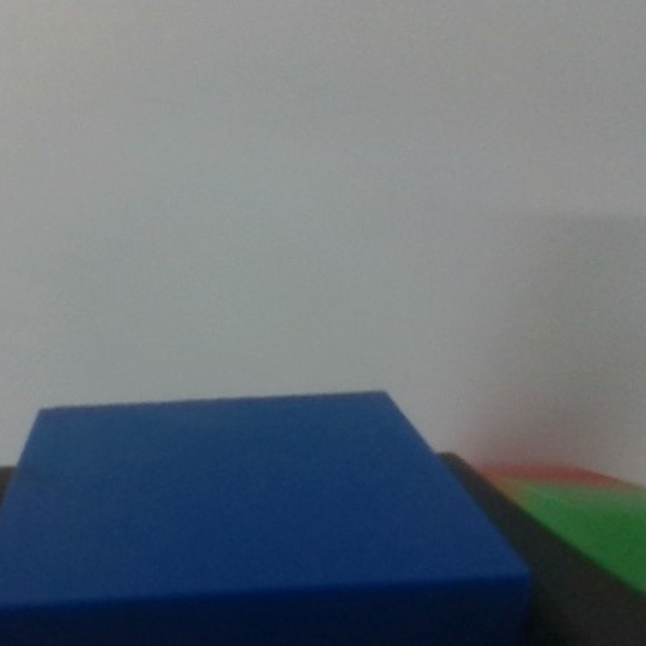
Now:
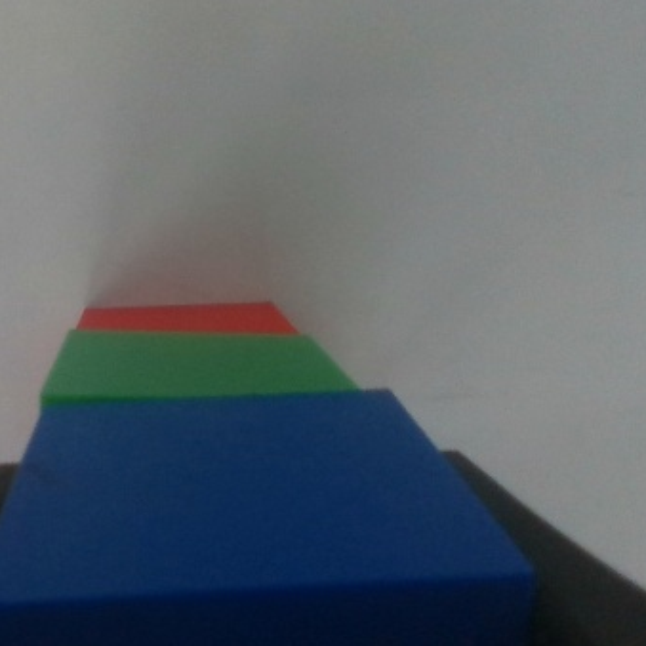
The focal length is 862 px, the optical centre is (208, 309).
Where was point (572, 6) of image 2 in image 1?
out of view
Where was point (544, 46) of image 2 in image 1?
out of view
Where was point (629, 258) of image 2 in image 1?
out of view
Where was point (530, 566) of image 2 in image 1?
on the gripper
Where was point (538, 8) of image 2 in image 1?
out of view
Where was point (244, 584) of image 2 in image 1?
on the gripper
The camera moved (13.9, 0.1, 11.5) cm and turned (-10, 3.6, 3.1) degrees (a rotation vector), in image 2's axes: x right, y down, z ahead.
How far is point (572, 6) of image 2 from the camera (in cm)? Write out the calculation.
Same point in image 1: out of view, so can't triangulate
Depth by eye ≈ 23.4 cm
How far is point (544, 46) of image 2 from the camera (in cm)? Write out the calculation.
Same point in image 1: out of view, so can't triangulate
Depth by eye ≈ 23.4 cm
